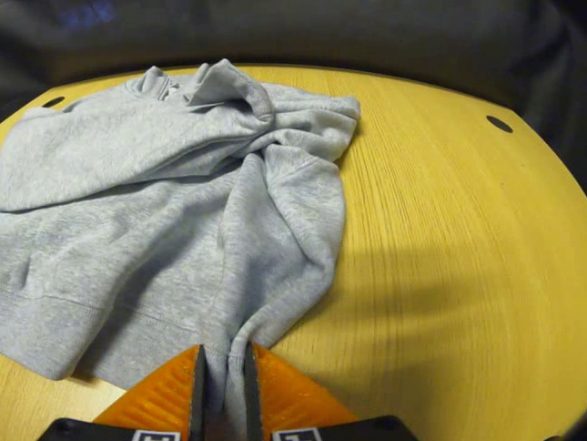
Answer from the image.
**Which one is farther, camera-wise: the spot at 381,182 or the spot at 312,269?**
the spot at 381,182

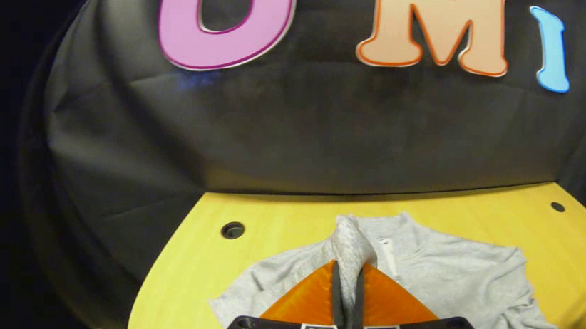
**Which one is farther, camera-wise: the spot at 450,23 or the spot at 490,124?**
the spot at 490,124

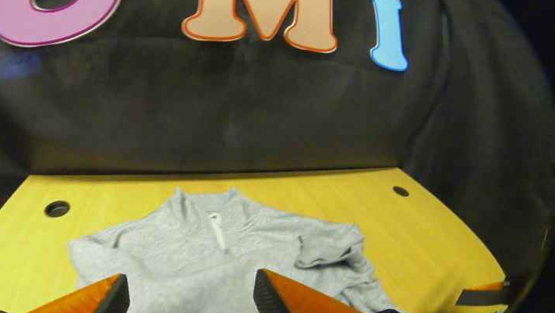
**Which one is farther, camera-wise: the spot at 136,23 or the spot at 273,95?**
the spot at 273,95

